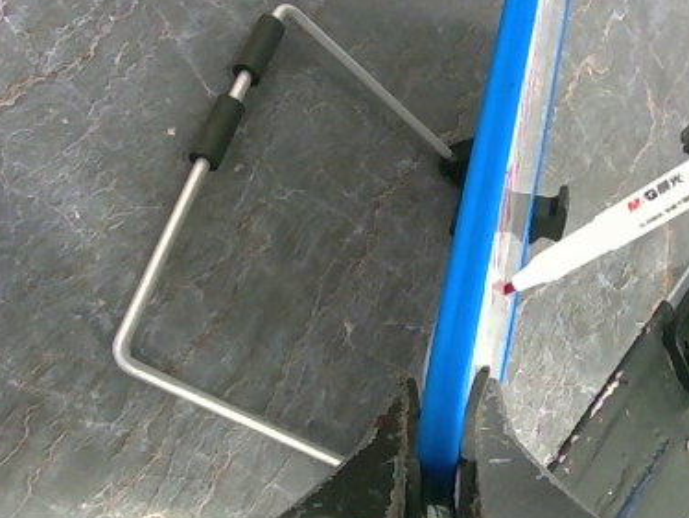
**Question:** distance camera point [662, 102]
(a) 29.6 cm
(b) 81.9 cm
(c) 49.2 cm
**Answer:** c

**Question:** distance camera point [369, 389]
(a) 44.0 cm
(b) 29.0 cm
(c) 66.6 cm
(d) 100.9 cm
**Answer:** b

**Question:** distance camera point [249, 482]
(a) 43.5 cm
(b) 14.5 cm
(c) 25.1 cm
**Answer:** c

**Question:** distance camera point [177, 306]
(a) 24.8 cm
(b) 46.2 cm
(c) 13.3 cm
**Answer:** a

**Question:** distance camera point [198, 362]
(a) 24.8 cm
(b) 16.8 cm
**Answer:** a

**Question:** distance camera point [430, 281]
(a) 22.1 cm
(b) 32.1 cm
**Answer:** b

